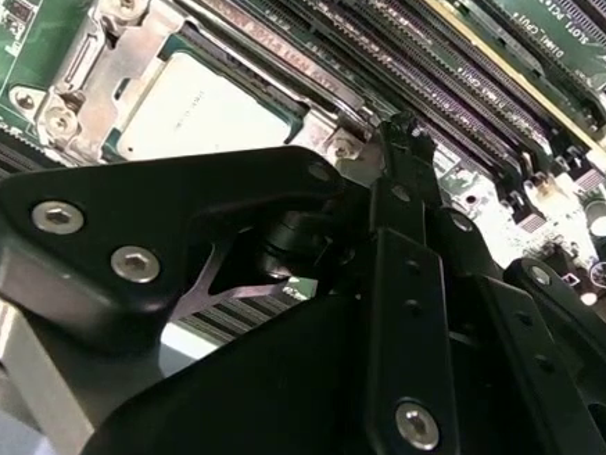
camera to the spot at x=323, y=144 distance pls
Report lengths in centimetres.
16.2
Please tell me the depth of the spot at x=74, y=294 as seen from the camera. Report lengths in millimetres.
72
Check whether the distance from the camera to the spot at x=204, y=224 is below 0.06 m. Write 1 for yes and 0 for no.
0
